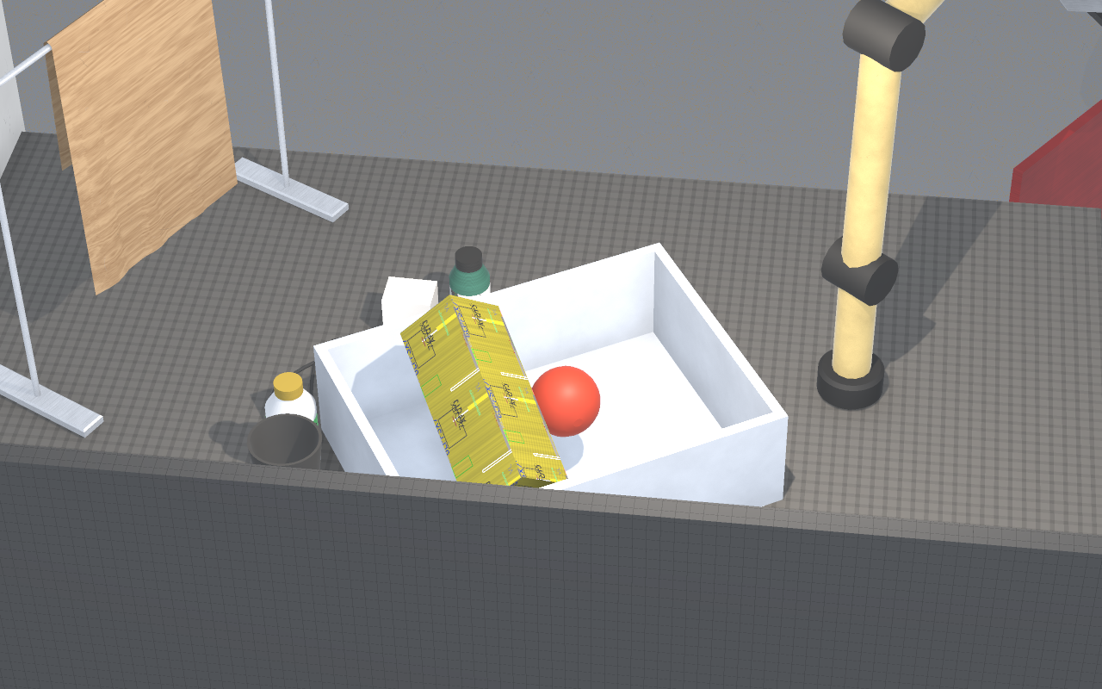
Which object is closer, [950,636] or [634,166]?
[950,636]

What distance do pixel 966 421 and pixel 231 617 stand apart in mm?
978

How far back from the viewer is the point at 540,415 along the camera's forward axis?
2687mm

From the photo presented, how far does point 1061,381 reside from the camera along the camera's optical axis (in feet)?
9.519

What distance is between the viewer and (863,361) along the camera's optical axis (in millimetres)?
2844

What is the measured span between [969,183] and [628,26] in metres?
0.742

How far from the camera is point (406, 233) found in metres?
3.101

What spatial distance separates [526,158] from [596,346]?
172.0 cm

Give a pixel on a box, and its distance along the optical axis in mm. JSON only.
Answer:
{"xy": [480, 396], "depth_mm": 2643}

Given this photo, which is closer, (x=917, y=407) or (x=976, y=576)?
(x=976, y=576)

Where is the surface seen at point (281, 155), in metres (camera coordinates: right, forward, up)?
(-0.316, 3.118, 0.221)

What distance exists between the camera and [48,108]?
15.580 ft

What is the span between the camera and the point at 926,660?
6.964ft

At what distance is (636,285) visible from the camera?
2907 millimetres

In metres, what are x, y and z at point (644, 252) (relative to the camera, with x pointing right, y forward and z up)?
(0.101, 2.885, 0.099)

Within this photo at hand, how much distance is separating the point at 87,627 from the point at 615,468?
62.0 centimetres

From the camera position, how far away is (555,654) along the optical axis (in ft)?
7.141

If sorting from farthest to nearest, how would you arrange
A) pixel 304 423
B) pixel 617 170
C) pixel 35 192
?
pixel 617 170
pixel 35 192
pixel 304 423
